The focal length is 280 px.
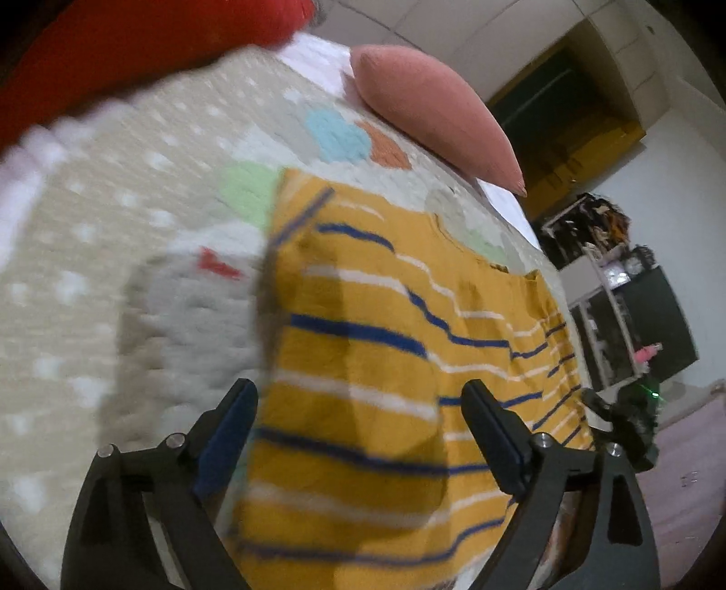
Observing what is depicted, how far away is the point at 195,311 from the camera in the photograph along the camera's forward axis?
0.355 feet

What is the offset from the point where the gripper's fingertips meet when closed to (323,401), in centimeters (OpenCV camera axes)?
(-1.3, -0.1, -3.5)

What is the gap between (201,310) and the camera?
0.363 feet

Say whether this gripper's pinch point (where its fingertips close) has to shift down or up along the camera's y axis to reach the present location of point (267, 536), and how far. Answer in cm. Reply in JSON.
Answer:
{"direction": "down", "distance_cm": 4.6}

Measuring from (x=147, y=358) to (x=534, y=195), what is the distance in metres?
2.899

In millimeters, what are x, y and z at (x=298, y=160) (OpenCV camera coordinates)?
(-51, -120, 207)

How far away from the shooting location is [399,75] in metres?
0.305

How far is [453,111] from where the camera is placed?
1.176 ft

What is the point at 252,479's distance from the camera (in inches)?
3.27

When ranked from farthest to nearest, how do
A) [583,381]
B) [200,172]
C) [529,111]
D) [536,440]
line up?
[529,111] > [583,381] > [200,172] > [536,440]

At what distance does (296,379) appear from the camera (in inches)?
3.88

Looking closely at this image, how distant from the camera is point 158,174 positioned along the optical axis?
4.67 inches

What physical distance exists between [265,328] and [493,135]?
0.505 m

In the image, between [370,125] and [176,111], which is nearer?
[176,111]

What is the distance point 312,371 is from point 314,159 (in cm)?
19.6

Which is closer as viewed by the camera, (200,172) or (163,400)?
(163,400)

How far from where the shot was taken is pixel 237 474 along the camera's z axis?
89 mm

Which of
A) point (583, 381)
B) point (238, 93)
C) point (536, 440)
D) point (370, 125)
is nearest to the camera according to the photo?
point (536, 440)

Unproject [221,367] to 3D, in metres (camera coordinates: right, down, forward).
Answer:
(-0.058, 0.026, 0.106)

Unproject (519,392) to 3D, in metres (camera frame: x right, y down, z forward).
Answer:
(0.144, 0.078, 0.214)

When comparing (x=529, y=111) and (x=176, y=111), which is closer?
(x=176, y=111)

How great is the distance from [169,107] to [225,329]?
18.9cm

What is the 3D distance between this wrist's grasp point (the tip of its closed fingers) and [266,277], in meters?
0.070

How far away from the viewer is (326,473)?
0.283 feet

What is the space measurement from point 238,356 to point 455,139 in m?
0.466

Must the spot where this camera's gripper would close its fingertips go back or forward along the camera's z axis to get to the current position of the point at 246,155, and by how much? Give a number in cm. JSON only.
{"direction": "forward", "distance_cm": 4.2}

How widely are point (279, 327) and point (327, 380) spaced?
47mm
